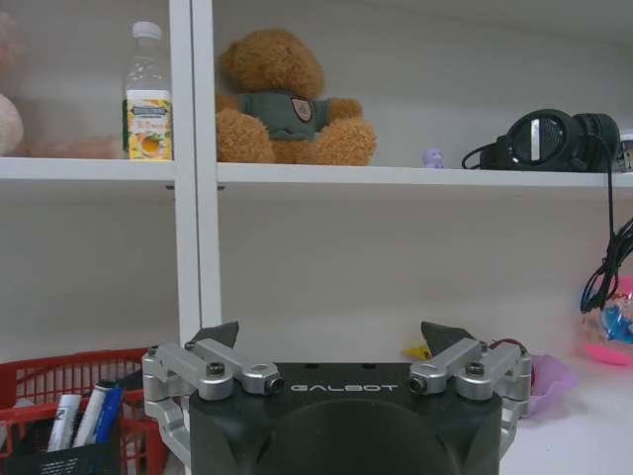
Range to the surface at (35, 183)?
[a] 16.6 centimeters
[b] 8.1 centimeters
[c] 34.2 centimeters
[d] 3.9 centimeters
[c]
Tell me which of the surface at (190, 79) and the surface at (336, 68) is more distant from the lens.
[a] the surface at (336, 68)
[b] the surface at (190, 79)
[a]
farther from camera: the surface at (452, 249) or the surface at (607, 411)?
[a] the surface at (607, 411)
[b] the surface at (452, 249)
[b]
